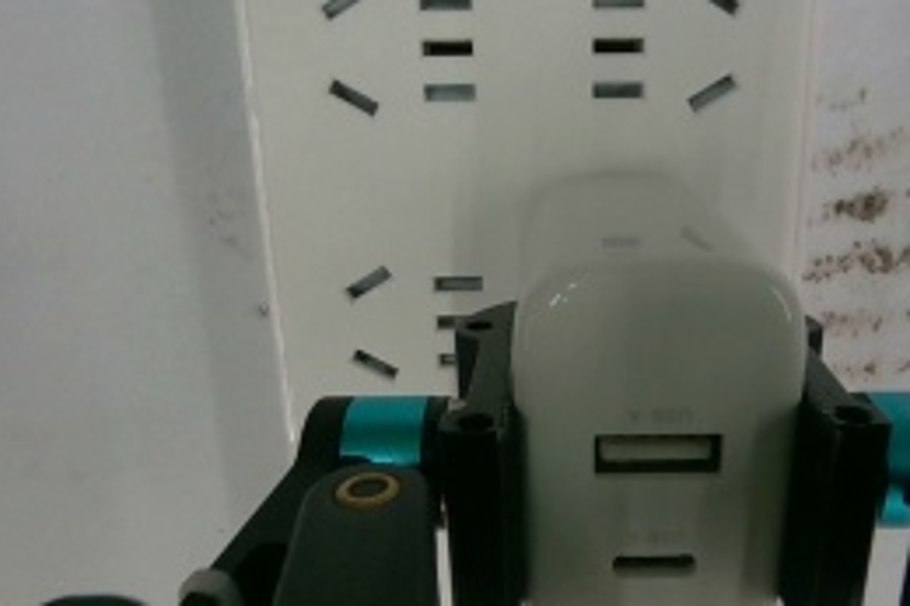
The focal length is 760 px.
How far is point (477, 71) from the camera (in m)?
0.11
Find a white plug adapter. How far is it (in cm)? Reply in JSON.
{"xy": [659, 338], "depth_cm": 8.0}
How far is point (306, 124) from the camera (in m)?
0.11
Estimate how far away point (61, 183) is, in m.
0.14
